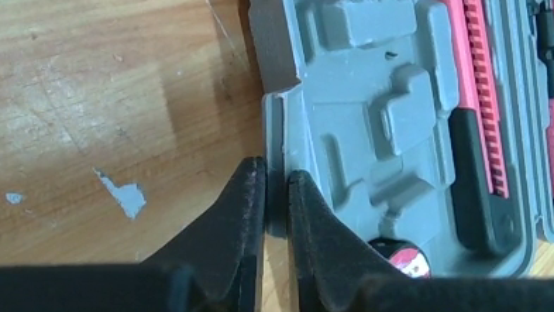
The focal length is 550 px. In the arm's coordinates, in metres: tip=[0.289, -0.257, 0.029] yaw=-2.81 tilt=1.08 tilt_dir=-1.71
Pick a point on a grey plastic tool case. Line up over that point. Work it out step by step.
Grey plastic tool case: at (353, 37)
Spot straight below the gripper: (229, 171)
Error right in the picture ≈ 0.029 m
Error up in the picture ≈ 0.042 m
Picture right, in the arm's axes = (cos(yaw), sin(yaw)) = (cos(-2.81), sin(-2.81)) = (-0.946, -0.326)
Picture up, in the arm's axes = (-sin(yaw), cos(yaw)) = (0.326, -0.946)
Move = error right × picture right + error up × picture up = 0.029 × (-0.946, -0.326) + 0.042 × (0.326, -0.946) = (-0.014, -0.049) m
Target = tip + move = (0.289, -0.257) + (-0.014, -0.049) = (0.275, -0.306) m
Length of the move = √((-0.014)² + (-0.049)²) = 0.051 m
Lined up before moving (within 0.02 m)? 0.051 ≥ 0.02, so no
